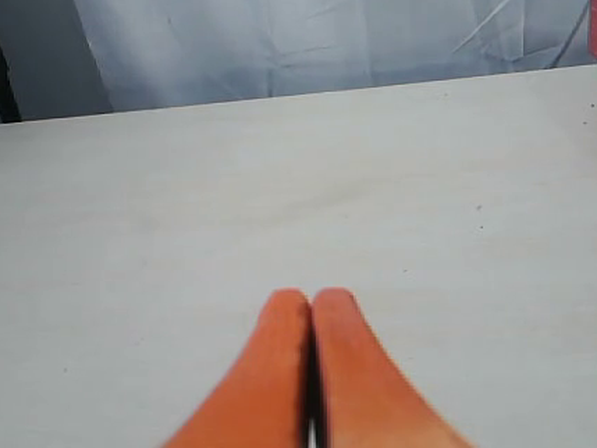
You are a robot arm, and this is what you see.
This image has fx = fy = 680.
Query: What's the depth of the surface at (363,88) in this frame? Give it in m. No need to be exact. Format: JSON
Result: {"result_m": 0.72}
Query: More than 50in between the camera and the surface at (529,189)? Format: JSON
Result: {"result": false}
